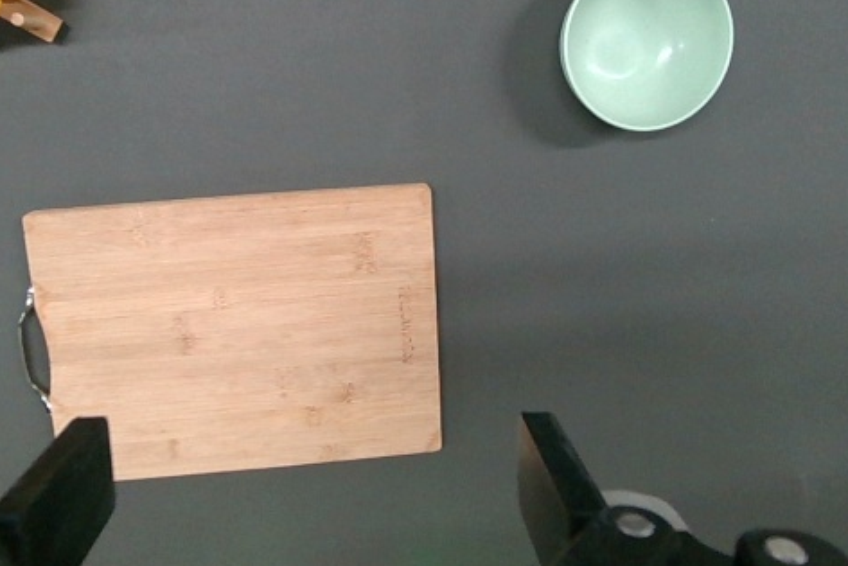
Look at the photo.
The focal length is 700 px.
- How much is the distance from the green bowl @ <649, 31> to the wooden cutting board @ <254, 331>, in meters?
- 0.411 meters
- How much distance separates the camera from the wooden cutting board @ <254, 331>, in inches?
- The camera is 23.0 inches from the wooden cutting board @ <254, 331>.
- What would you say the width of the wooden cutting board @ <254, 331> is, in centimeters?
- 32.4 centimeters, roughly.
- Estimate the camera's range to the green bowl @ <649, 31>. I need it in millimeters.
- It's about 570 millimeters away.
